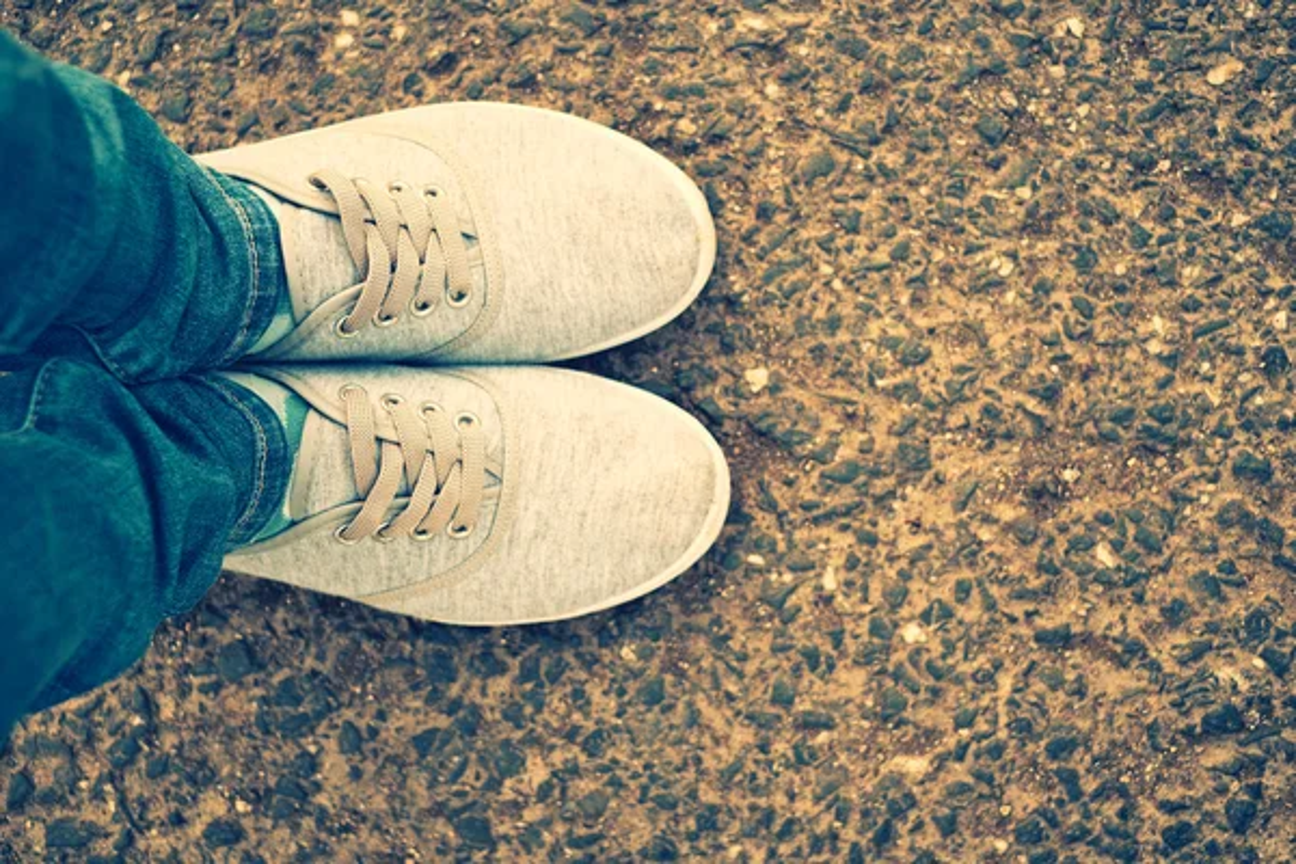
Please tell me the depth of point (443, 649) as seen from the camera. Measure in cm. Round it.

67

How far does the camera sit from the jeans cuff at (258, 264) (cm)? Round it.

57

I'd like the distance from the camera to the pair of sneakers at (459, 372). Measure in cm. Round it.

65

Depth to the shoe tongue at (314, 255), please. Measure in cm. Round it.

60

depth from camera for point (862, 217)
Measure in cm. Round it.

66

depth from camera for point (597, 372)
Measure in cm. Round it.

68

